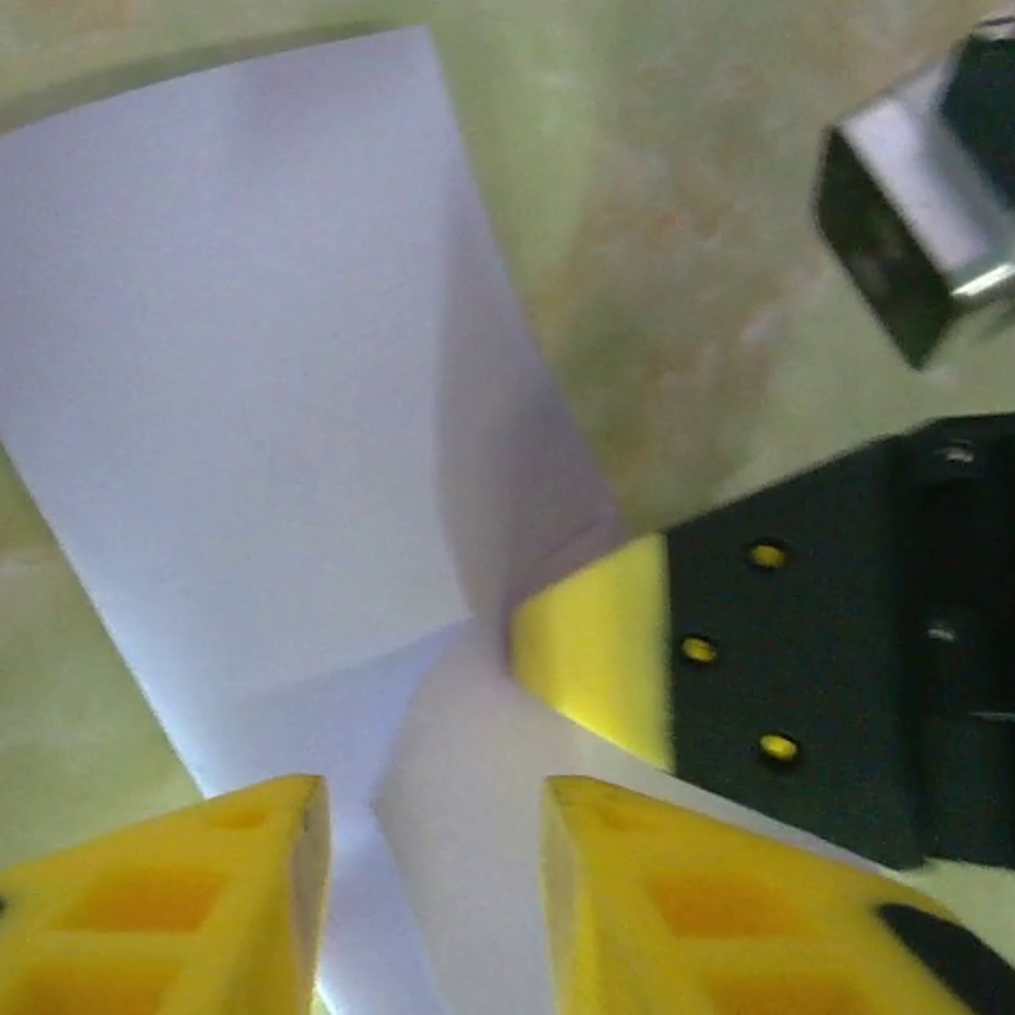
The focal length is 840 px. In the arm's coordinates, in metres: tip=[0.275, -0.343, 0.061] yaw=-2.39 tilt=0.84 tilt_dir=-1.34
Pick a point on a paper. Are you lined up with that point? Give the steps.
Paper: pixel (221, 298)
Where the gripper would land if lowered straight down: (289, 731)
Gap right in the picture ≈ -0.016 m
Gap up in the picture ≈ 0.071 m
Picture right, in the arm's axes = (cos(yaw), sin(yaw)) = (cos(-2.39), sin(-2.39)) = (-0.731, -0.683)
Picture up, in the arm's axes = (-sin(yaw), cos(yaw)) = (0.683, -0.731)
Move = gap right * picture right + gap up * picture up = -0.016 * (-0.731, -0.683) + 0.071 * (0.683, -0.731) = (0.060, -0.041) m
Target = tip + move = (0.275, -0.343) + (0.060, -0.041) = (0.335, -0.384) m
Distance to move = sqrt(0.060^2 + (-0.041)^2) = 0.073 m
Lined up (within 0.02 m)? 0.073 >= 0.02, so no
